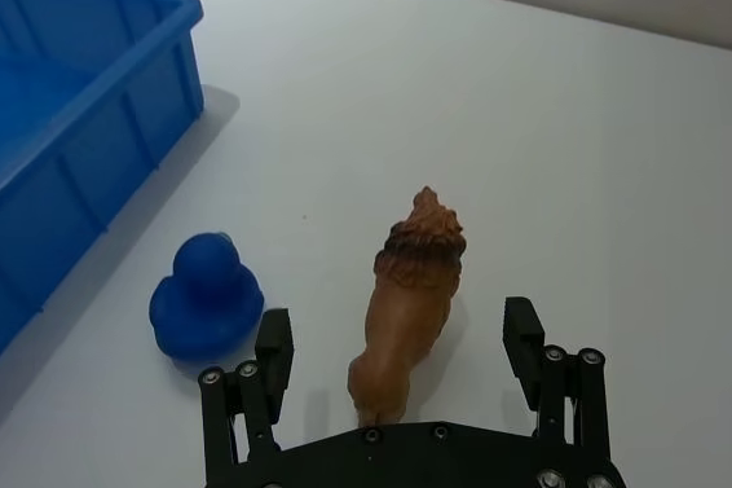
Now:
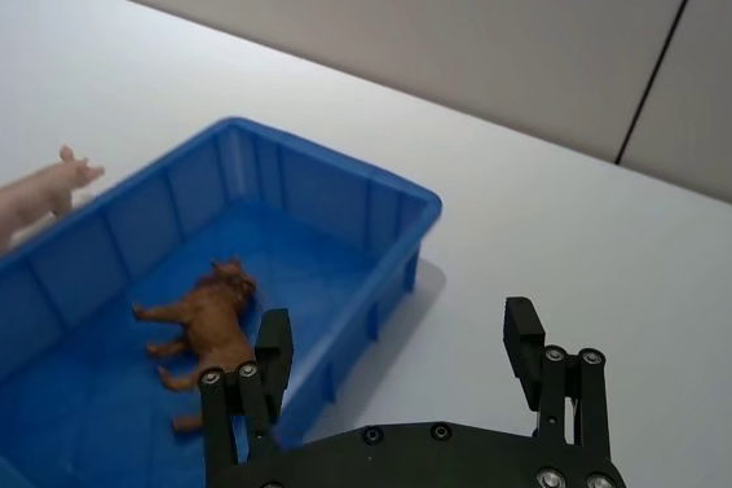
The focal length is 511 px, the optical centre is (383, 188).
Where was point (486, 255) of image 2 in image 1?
[286, 77]
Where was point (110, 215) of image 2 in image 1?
out of view
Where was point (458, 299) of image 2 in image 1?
[252, 120]
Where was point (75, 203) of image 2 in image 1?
out of view
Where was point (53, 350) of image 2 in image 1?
out of view
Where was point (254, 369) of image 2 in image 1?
on the gripper
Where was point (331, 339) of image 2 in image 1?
[49, 138]
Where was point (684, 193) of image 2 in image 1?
[490, 1]
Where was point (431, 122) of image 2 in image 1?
out of view
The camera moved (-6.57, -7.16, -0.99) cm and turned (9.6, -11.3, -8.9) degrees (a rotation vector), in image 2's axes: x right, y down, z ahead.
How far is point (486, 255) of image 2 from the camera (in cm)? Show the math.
In image 1: (286, 77)
Lens distortion: small
Corrected for the turn = (286, 77) rotated by (-9.6, 11.3, 8.9) degrees = (400, 160)
Disparity in y = 160 - 255 = -95 px
Pixels from centre = 160 - 188 = -28 px
Depth = (focal length · move down - pixels from centre · move ahead) / disparity = (511 · (-7.16) - (-28) · (-0.99)) / (-95) = (-3658.76 - 27.72) / (-95) = -3686.48 / (-95) = 38.8 cm
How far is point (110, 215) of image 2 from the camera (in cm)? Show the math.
In image 1: out of view, so can't triangulate
Depth ≈ 30.0 cm
